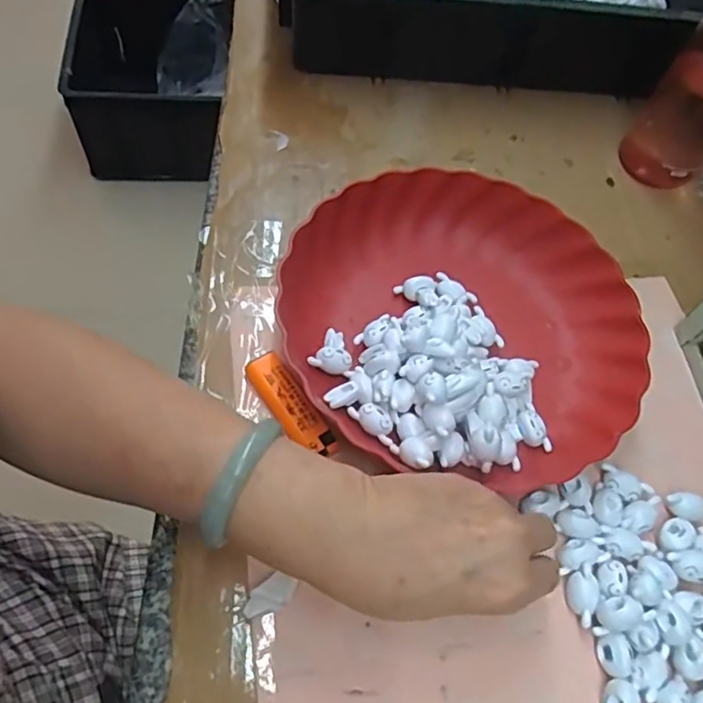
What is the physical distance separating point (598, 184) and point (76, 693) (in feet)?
1.853

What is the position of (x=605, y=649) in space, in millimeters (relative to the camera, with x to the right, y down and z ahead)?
(143, 167, 332)

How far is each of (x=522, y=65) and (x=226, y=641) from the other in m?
0.561

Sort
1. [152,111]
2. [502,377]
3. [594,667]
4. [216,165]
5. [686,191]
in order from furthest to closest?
[152,111] > [686,191] > [216,165] > [502,377] > [594,667]

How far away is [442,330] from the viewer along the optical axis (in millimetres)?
391

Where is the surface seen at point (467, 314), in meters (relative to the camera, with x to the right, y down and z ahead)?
(0.083, -0.026, 0.423)

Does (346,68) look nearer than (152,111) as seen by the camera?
Yes

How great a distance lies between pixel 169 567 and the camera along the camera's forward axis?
33.8 cm

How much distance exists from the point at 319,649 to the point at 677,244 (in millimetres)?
452

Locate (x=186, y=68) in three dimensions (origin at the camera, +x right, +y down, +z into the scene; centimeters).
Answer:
(-45.7, -78.3, 164.2)

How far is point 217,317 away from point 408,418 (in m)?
0.151

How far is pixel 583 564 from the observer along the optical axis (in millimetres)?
348

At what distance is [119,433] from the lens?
28.4 centimetres

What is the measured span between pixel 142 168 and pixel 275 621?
1.397 metres

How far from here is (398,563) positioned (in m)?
0.264

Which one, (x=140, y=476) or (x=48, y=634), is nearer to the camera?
(x=140, y=476)

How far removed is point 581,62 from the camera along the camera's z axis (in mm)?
587

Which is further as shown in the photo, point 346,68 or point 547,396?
point 346,68

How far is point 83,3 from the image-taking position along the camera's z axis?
1525 millimetres

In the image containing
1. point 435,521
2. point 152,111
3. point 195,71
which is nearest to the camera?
point 435,521

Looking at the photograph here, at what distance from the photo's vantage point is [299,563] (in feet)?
0.882

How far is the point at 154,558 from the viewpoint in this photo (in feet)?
1.113

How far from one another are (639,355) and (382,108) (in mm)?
333
